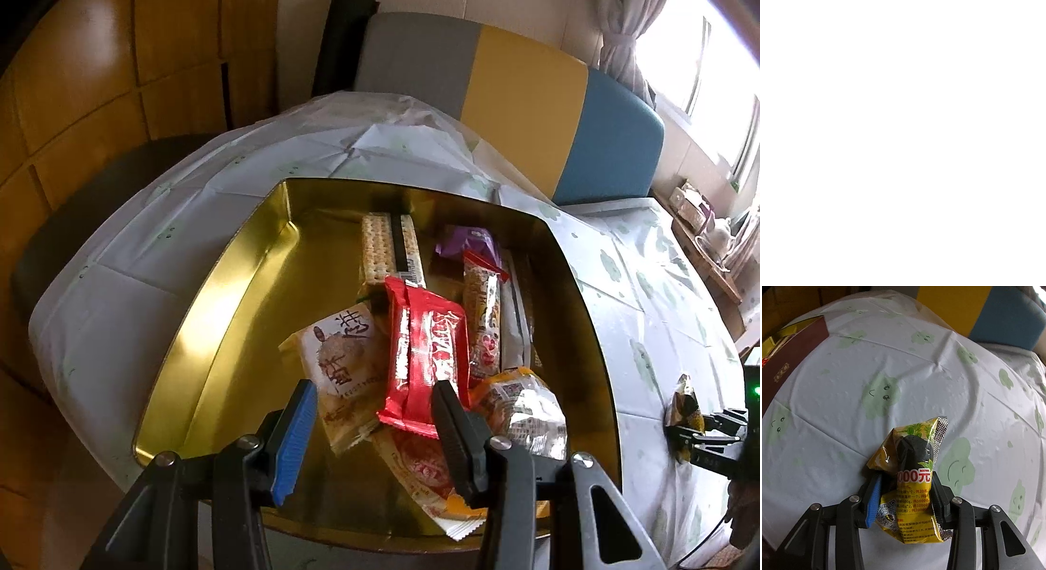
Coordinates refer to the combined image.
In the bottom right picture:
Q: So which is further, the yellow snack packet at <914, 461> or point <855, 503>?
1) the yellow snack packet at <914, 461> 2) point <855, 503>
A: 1
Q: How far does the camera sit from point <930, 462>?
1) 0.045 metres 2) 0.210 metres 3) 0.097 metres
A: 3
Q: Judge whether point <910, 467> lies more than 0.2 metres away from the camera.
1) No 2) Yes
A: 1
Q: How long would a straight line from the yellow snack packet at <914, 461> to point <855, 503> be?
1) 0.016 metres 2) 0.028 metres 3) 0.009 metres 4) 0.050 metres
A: 4
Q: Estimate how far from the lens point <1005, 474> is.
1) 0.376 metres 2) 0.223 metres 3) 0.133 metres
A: 3
